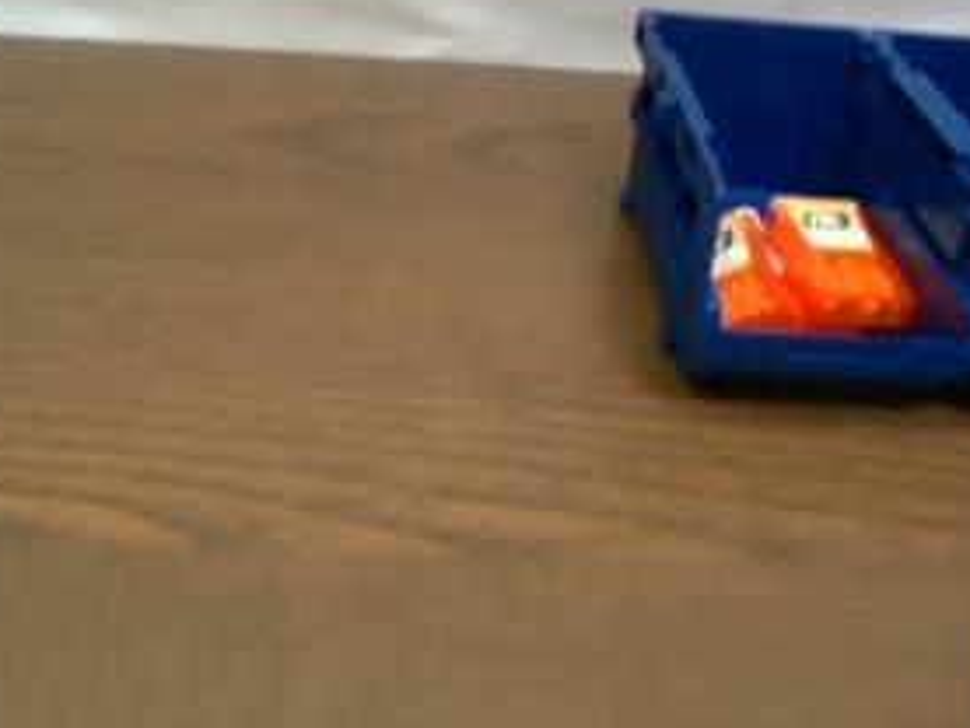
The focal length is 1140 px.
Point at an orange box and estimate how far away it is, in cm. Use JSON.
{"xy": [845, 281], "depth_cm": 38.9}
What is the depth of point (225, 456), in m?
0.348
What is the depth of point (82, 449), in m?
0.345
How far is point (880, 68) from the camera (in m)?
0.441
